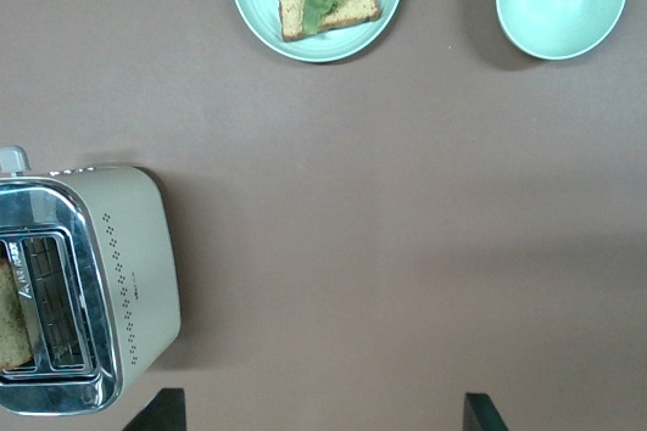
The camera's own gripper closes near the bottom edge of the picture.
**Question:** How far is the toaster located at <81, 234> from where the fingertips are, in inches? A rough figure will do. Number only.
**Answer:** 15

